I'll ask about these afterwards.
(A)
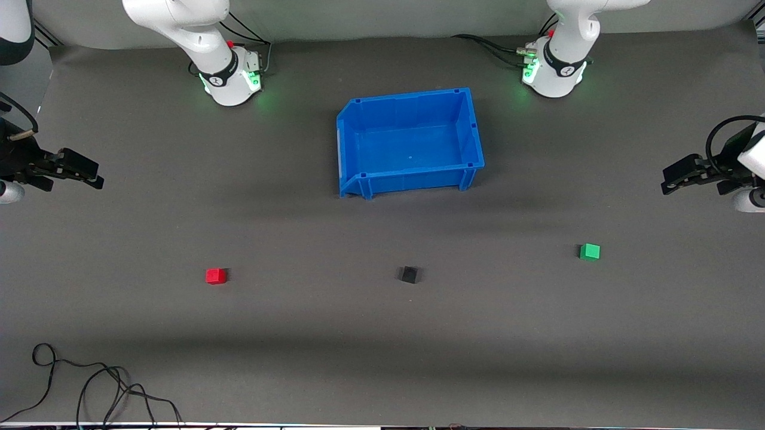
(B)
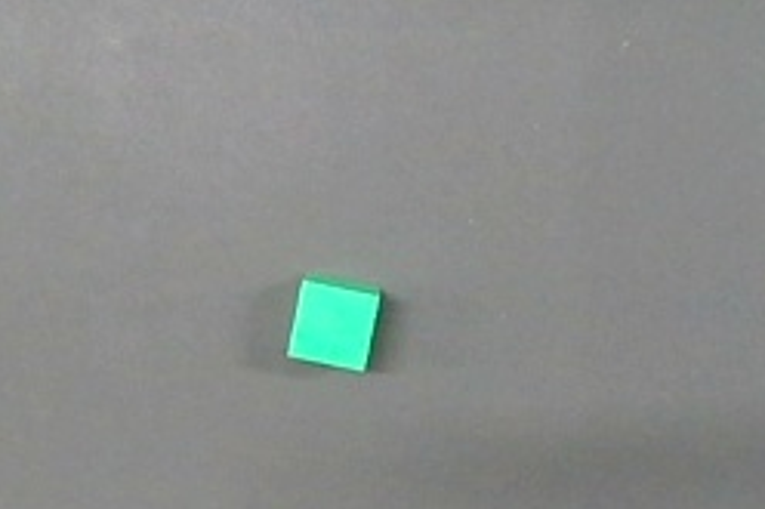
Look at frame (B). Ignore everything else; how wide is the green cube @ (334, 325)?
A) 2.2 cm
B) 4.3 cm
B
